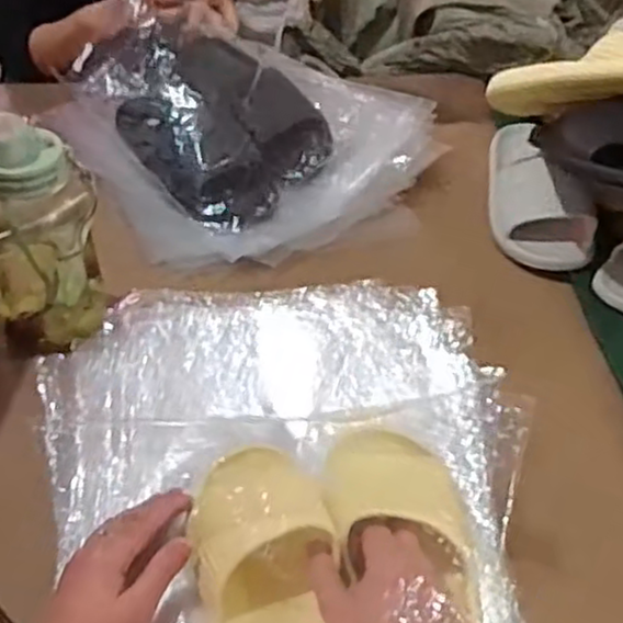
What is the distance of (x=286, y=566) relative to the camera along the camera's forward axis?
553 mm

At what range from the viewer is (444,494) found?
595 millimetres

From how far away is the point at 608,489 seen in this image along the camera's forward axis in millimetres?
679

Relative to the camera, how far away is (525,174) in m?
0.97

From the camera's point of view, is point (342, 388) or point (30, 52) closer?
point (342, 388)

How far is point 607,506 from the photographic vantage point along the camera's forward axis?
67.5 centimetres

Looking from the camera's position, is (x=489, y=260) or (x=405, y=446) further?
(x=489, y=260)

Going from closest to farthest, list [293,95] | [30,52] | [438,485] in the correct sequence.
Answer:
[438,485] < [293,95] < [30,52]

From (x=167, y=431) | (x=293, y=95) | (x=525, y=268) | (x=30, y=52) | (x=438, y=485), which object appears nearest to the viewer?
(x=438, y=485)

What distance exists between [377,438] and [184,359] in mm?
189

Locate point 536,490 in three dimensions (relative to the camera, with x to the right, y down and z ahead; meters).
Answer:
(0.196, 0.156, 0.690)

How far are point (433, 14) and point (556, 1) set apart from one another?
158.3 cm

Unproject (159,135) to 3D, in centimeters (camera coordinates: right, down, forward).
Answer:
(-17.7, -20.4, 93.8)

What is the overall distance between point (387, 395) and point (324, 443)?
7.3cm

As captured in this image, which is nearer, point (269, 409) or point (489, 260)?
point (269, 409)

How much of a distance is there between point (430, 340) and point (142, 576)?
0.34m

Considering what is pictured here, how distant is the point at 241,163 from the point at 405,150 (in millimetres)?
201

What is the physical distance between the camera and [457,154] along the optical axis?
1014mm

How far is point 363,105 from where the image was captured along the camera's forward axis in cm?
99.8

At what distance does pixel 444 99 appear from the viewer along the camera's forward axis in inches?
47.21

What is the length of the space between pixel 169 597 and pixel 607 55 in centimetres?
69.4

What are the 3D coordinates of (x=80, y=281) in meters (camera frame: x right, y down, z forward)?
(-0.213, -0.027, 0.733)

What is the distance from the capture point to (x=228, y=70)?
969mm
